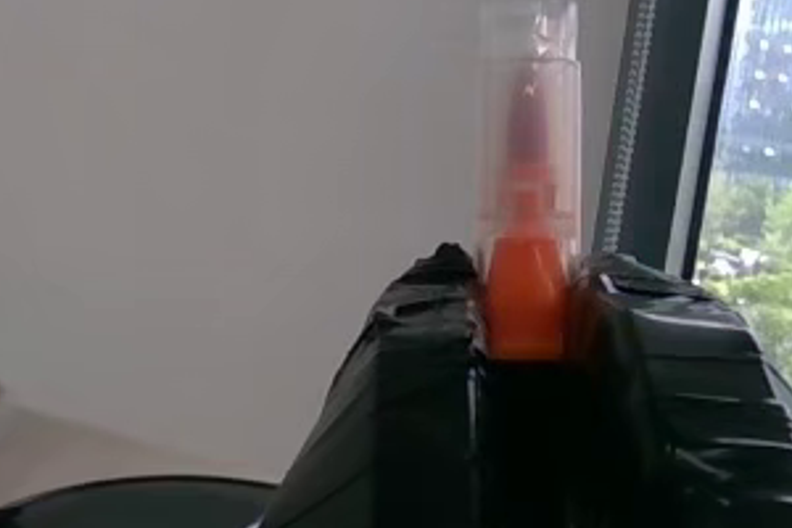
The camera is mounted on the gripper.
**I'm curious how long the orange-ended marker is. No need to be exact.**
Around 3 centimeters

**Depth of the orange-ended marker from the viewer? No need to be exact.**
Around 9 centimeters

